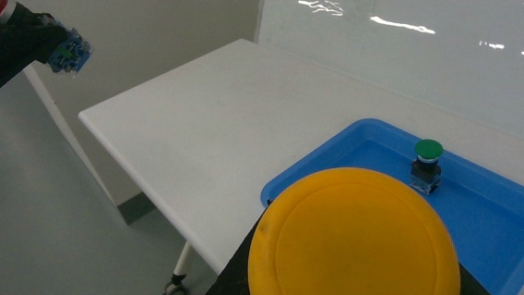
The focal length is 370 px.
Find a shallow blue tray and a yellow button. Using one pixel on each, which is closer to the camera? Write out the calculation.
Shallow blue tray: pixel (503, 225), depth ≈ 47.6 cm
Yellow button: pixel (353, 266), depth ≈ 6.6 cm
Comparison: 6.6 < 47.6
Closer: yellow button
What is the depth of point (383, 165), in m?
0.592
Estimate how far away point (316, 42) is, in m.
0.908
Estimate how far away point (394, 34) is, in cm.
75.8
